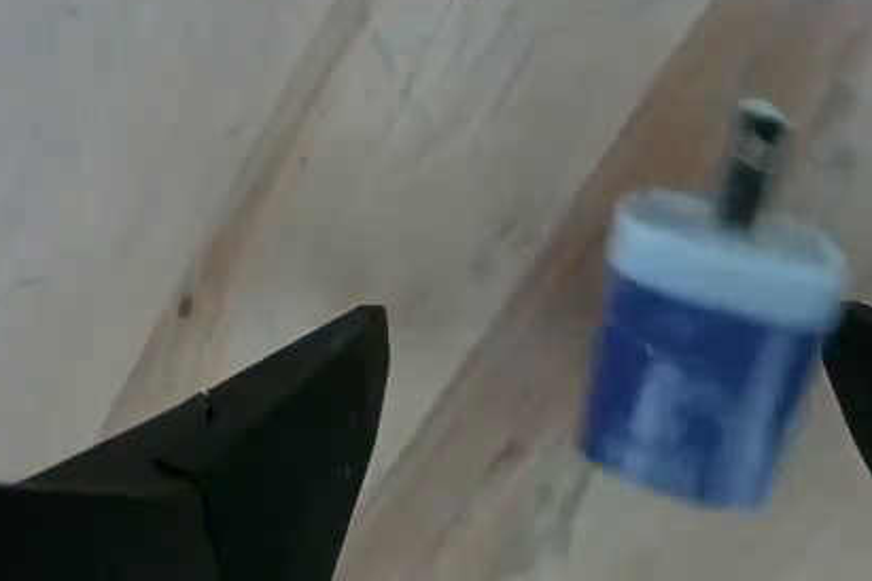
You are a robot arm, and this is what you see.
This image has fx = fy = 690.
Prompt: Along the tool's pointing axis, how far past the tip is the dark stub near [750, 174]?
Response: 1.2 cm

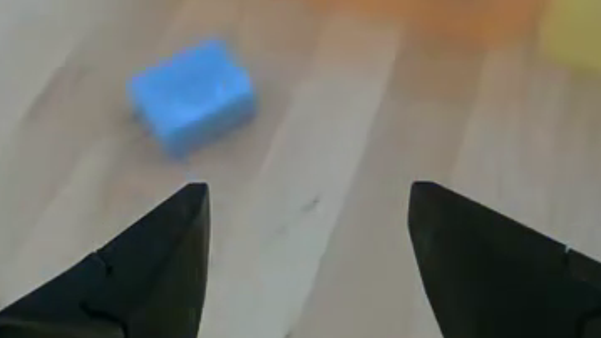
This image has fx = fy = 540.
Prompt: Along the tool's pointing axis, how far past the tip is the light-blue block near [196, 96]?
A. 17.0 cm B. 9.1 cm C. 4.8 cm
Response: A. 17.0 cm

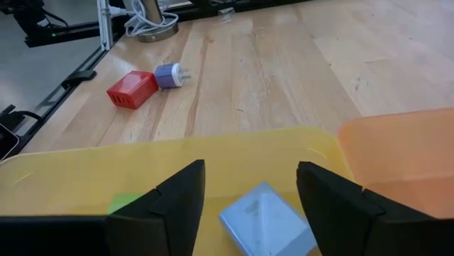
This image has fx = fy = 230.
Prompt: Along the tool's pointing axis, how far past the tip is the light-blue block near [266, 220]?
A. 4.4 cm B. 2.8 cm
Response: B. 2.8 cm

